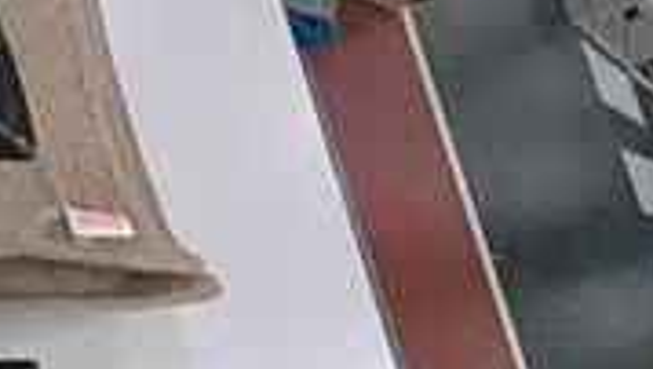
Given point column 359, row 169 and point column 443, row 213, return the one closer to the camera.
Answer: Point column 359, row 169 is closest.
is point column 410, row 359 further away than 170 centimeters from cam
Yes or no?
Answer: yes
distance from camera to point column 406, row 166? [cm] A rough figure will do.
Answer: The camera is 269 centimeters from point column 406, row 166.
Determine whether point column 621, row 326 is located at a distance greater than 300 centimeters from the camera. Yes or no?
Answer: yes
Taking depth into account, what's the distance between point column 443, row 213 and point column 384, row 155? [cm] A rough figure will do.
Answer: 38 centimeters or so.
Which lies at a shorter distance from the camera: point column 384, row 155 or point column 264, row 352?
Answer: The nearer one is point column 264, row 352.
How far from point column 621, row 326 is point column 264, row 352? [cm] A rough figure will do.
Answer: roughly 452 centimeters
